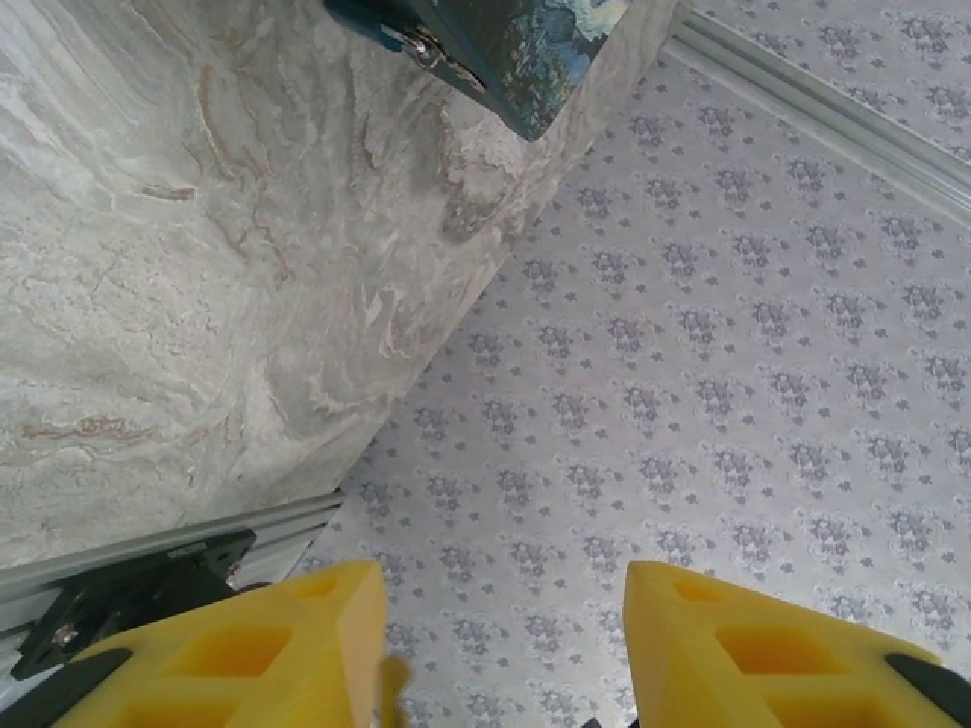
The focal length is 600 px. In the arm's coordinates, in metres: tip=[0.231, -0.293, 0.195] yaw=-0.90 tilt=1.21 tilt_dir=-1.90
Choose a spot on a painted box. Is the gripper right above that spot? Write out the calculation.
Painted box: pixel (537, 44)
Going straight down, the gripper lands: left of the picture
Gap right in the picture: about 0.165 m
Gap up in the picture: about -0.106 m
Picture right, in the arm's axes = (cos(yaw), sin(yaw)) = (cos(-0.90), sin(-0.90)) = (0.622, -0.783)
Picture up, in the arm's axes = (-sin(yaw), cos(yaw)) = (0.783, 0.622)
Move = gap right * picture right + gap up * picture up = 0.165 * (0.622, -0.783) + (-0.106) * (0.783, 0.622) = (0.020, -0.195) m
New position = tip + move = (0.231, -0.293) + (0.020, -0.195) = (0.251, -0.488) m
Distance to move = sqrt(0.020^2 + (-0.195)^2) = 0.196 m
Lined up (within 0.02 m)? 0.196 >= 0.02, so no
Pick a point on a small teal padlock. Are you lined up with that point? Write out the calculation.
Small teal padlock: pixel (398, 28)
Going straight down, the gripper lands: left of the picture
Gap right in the picture: about 0.133 m
Gap up in the picture: about -0.094 m
Picture right, in the arm's axes = (cos(yaw), sin(yaw)) = (cos(-0.90), sin(-0.90)) = (0.622, -0.783)
Picture up, in the arm's axes = (-sin(yaw), cos(yaw)) = (0.783, 0.622)
Move = gap right * picture right + gap up * picture up = 0.133 * (0.622, -0.783) + (-0.094) * (0.783, 0.622) = (0.009, -0.163) m
New position = tip + move = (0.231, -0.293) + (0.009, -0.163) = (0.240, -0.456) m
Distance to move = sqrt(0.009^2 + (-0.163)^2) = 0.163 m
Lined up (within 0.02 m)? 0.163 >= 0.02, so no
